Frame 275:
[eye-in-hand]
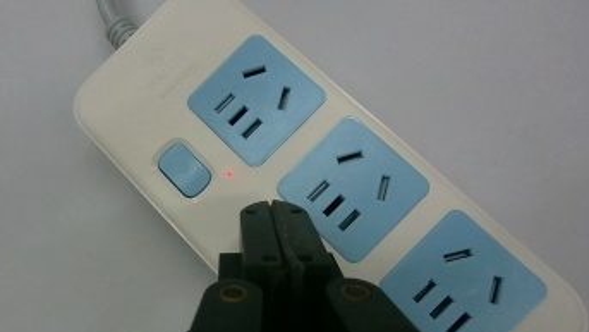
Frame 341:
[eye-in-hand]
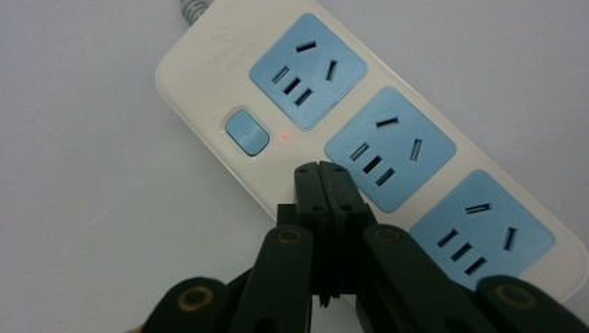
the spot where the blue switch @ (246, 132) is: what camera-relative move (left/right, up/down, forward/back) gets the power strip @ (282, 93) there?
left by 14 millimetres, down by 15 millimetres, forward by 2 millimetres

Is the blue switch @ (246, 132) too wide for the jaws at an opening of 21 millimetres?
no

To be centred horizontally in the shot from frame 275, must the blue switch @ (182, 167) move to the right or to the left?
right

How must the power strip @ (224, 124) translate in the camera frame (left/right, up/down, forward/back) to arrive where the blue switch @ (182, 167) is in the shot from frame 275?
left by 13 millimetres, down by 14 millimetres, forward by 0 millimetres

